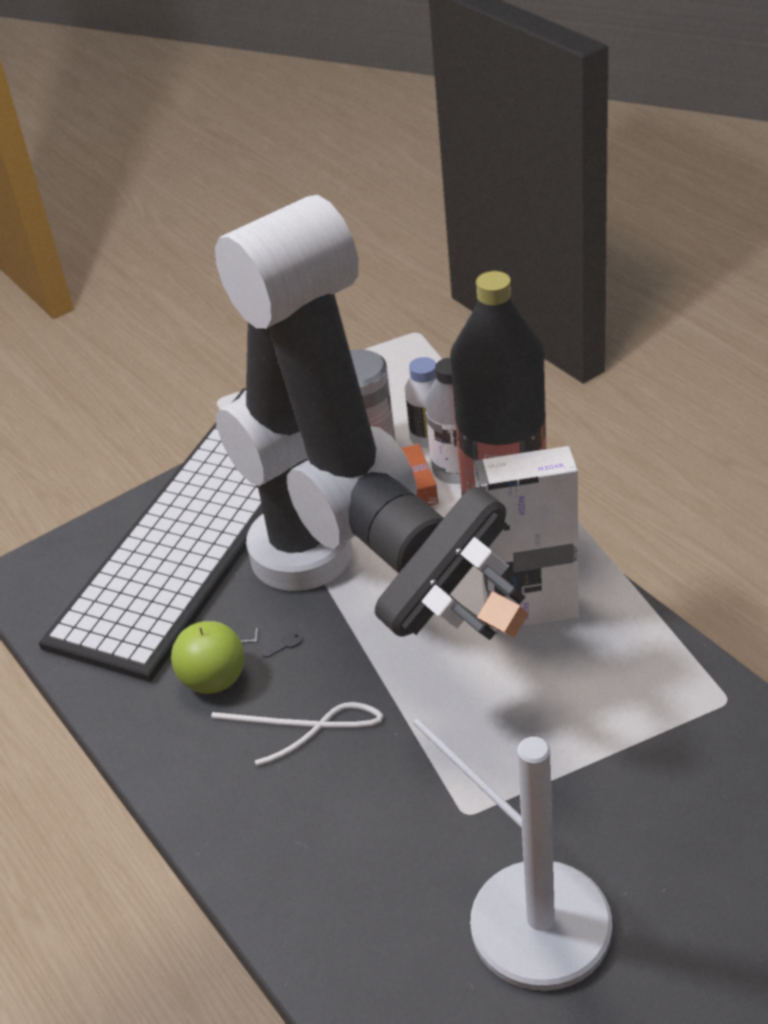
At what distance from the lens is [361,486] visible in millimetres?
1251

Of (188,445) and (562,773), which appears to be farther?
(188,445)

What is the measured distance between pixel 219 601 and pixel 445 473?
0.936ft

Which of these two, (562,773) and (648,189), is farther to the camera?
(648,189)

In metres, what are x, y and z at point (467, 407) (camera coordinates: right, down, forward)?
(0.079, -0.098, 1.325)

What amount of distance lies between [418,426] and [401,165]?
2141 mm

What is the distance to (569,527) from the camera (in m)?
1.293

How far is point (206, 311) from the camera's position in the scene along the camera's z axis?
315.8cm

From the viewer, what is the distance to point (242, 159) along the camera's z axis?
3.669 meters

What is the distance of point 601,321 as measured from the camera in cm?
275.7

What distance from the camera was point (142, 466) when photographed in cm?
277.4

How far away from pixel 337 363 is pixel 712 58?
8.730 feet

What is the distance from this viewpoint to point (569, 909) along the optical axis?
112.6cm

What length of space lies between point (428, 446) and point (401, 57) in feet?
8.630

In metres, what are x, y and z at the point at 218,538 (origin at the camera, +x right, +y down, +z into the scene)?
(-0.175, 0.028, 1.490)

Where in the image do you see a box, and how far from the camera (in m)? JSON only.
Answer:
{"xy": [536, 530], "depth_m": 1.291}

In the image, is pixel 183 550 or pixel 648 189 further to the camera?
pixel 648 189

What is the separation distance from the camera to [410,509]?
1218 mm
